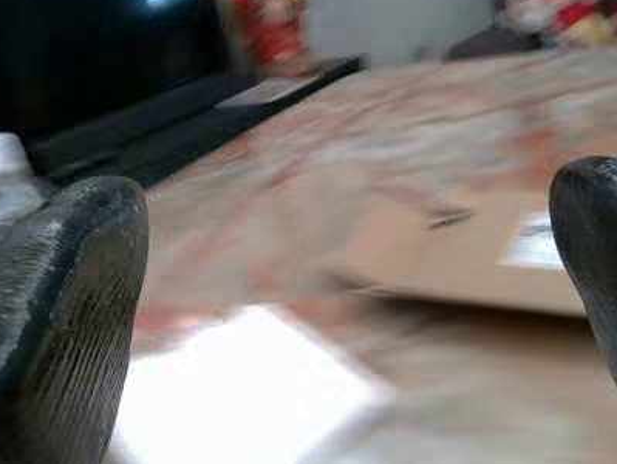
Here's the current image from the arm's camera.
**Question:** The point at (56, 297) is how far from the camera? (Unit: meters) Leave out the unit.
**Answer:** 0.062

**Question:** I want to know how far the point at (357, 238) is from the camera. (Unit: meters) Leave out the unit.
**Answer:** 0.402

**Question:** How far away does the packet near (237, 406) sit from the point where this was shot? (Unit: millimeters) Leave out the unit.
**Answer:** 263

